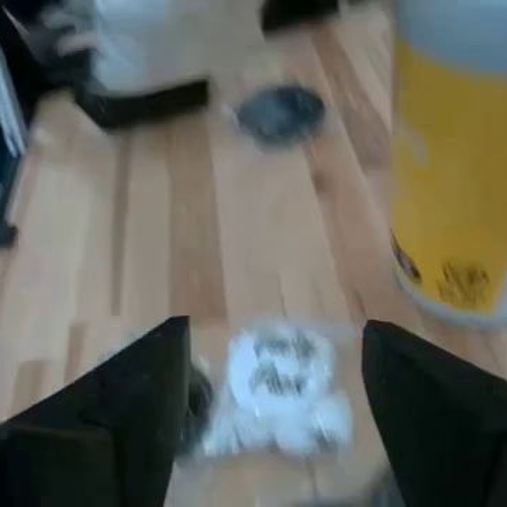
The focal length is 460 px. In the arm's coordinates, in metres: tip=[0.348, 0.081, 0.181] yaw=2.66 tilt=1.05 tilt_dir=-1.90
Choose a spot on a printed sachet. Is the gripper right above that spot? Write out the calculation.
Printed sachet: at (278, 373)
Going straight down, the gripper lands at: (342, 495)
Offset right in the picture ≈ -0.027 m
Offset up in the picture ≈ 0.064 m
Picture right, in the arm's axes = (cos(yaw), sin(yaw)) = (cos(2.66), sin(2.66)) = (-0.886, 0.463)
Picture up, in the arm's axes = (-sin(yaw), cos(yaw)) = (-0.463, -0.886)
Move = offset right × picture right + offset up × picture up = -0.027 × (-0.886, 0.463) + 0.064 × (-0.463, -0.886) = (-0.006, -0.069) m
Goal = tip + move = (0.348, 0.081) + (-0.006, -0.069) = (0.342, 0.012) m
Length of the move = √((-0.006)² + (-0.069)²) = 0.069 m
Lined up (within 0.02 m)? 0.069 ≥ 0.02, so no
